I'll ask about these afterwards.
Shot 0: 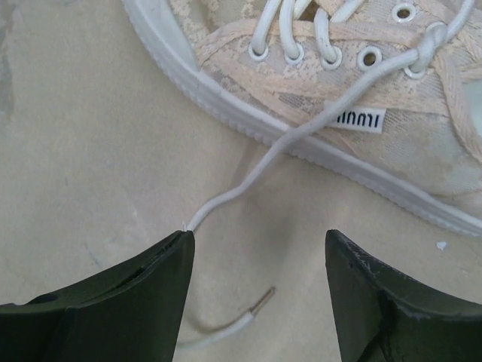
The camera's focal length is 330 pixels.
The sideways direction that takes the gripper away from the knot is left.
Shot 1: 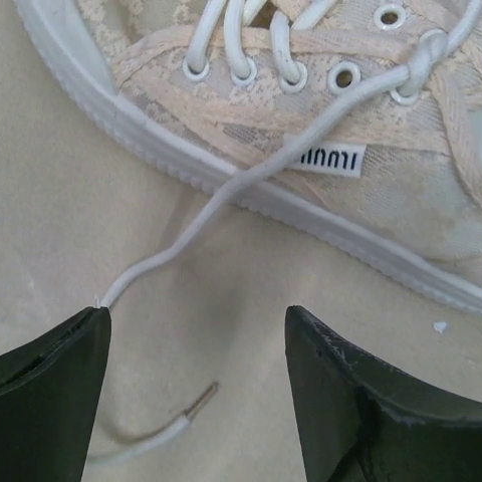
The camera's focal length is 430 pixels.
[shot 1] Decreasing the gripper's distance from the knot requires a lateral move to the right.
